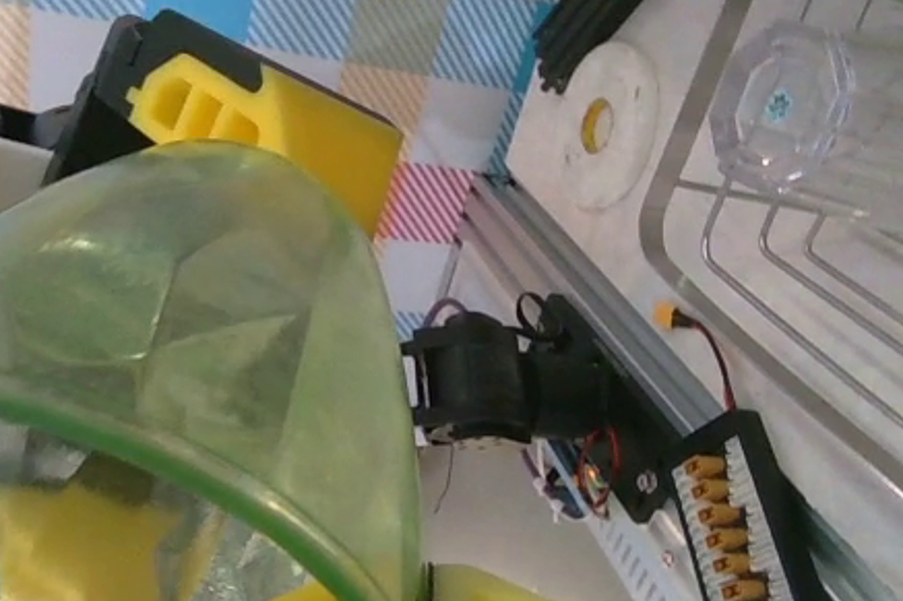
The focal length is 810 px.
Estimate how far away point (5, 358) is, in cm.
6.9
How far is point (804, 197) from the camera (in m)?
0.32
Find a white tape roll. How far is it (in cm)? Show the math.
Pixel: (610, 100)
Endpoints: (599, 206), (614, 42)
Span in pixels = sqrt((614 - 599)**2 + (206 - 42)**2) = 165 px
True span ~ 12.2 cm
Depth = focal length * true span / span in pixels = 810 * 12.2 / 165 = 59.9 cm
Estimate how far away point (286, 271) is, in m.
0.10
